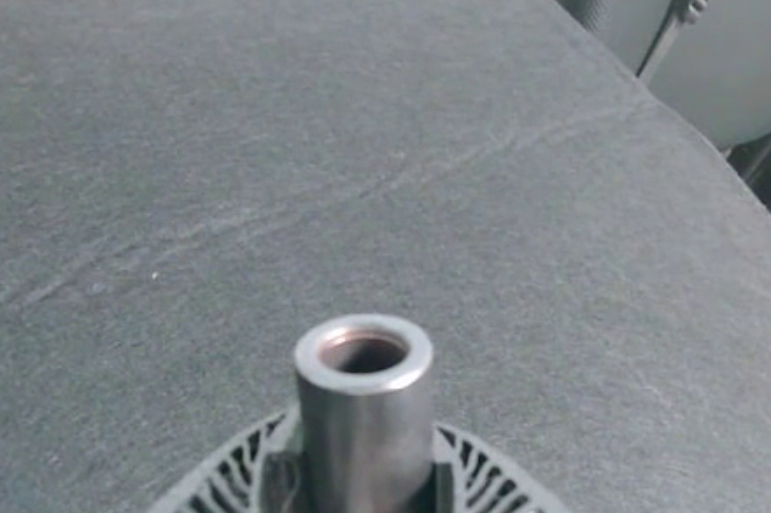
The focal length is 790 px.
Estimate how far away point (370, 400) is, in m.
0.11
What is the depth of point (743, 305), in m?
0.39
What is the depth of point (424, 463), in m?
0.12
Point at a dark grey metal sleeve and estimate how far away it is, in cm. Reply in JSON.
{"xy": [365, 415], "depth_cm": 11.3}
